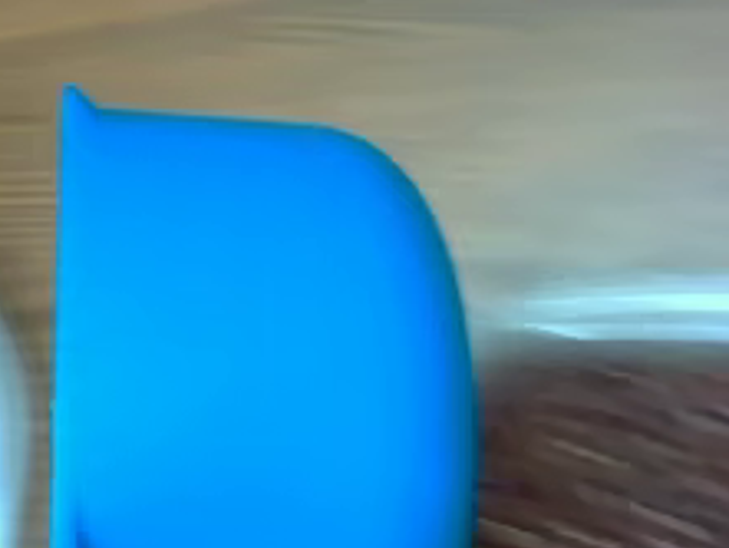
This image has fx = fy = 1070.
please estimate depth for the scoop located at (252, 467)
Measure in cm.
About 10 centimetres.
Find the distance between the spot at (272, 41) and the camera. Measure in cm.
About 40 centimetres.
Is the spot at (258, 457) less than 6.6 centimetres away from where the picture was taken? Answer yes or no.
No.
